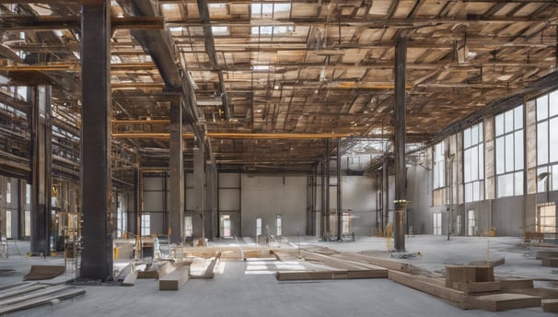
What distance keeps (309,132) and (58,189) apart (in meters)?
21.9

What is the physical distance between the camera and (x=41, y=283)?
39.8ft

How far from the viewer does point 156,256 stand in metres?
19.5

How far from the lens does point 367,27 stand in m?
21.0

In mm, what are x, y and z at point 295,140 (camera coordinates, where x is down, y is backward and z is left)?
(-1692, -45344, -1518)

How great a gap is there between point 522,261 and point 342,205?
40690mm

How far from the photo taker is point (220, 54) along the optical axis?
949 inches

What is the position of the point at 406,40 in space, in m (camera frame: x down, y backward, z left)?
(-5.38, -21.88, -5.80)

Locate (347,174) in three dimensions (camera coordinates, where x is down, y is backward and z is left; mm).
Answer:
(1959, -58500, -8339)

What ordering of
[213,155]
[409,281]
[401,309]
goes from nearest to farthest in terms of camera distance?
[401,309]
[409,281]
[213,155]

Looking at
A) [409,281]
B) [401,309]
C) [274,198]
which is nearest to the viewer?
[401,309]

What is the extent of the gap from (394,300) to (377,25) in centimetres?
1339

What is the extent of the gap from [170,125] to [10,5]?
8.50 m

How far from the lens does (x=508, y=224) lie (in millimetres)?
34125

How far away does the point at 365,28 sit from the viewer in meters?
21.2

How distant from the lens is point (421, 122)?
40312mm

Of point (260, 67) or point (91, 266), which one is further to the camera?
point (260, 67)

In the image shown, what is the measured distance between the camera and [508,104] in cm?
3278

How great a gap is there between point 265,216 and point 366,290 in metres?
46.9

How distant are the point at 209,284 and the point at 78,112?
20486 mm

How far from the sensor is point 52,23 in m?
14.9

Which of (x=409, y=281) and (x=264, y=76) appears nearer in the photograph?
(x=409, y=281)

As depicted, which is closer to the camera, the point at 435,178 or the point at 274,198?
the point at 435,178
